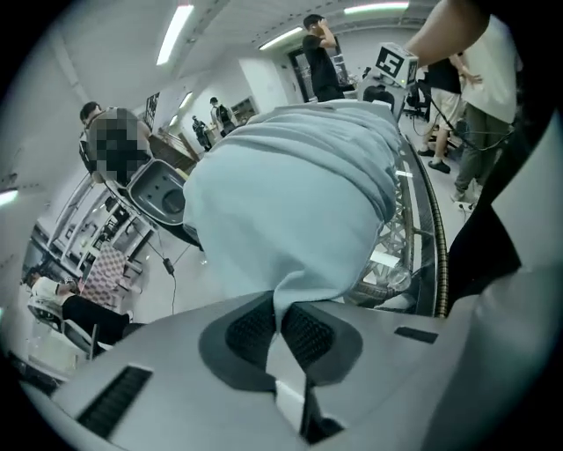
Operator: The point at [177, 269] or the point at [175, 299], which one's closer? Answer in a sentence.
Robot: Weighing the point at [175, 299] against the point at [177, 269] for camera distance, the nearer is the point at [175, 299].
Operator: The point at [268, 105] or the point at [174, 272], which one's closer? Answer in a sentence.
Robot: Weighing the point at [174, 272] against the point at [268, 105] for camera distance, the nearer is the point at [174, 272].
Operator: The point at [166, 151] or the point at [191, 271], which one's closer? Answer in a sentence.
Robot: Weighing the point at [191, 271] against the point at [166, 151] for camera distance, the nearer is the point at [191, 271].
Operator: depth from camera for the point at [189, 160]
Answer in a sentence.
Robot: The depth at the point at [189, 160] is 4.49 m.
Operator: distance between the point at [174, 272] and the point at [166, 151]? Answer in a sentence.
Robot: The straight-line distance between the point at [174, 272] and the point at [166, 151] is 6.15 m.
